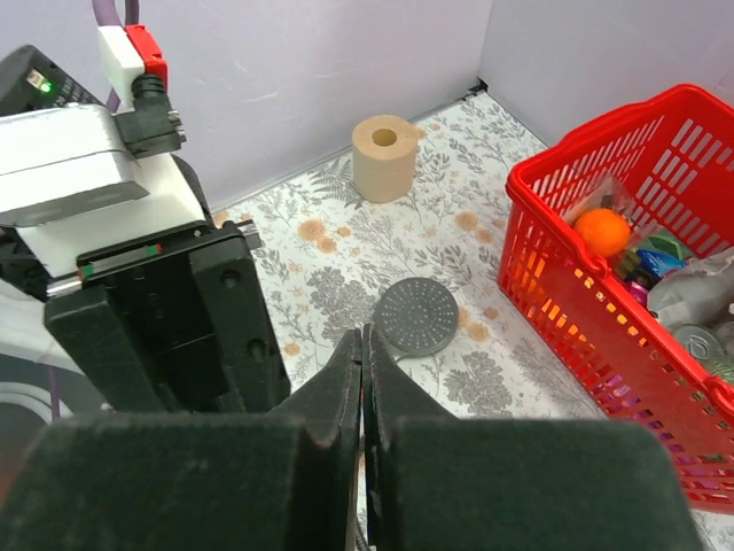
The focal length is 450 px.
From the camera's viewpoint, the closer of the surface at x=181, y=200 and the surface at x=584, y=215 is the surface at x=181, y=200.
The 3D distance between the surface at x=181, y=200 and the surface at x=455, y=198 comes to 26.7 in.
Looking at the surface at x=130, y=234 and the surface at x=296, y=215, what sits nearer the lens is the surface at x=130, y=234.
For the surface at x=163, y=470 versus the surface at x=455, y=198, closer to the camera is the surface at x=163, y=470.
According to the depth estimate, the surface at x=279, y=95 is 28.9 in from the camera.
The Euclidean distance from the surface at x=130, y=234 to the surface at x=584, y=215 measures 25.8 in.
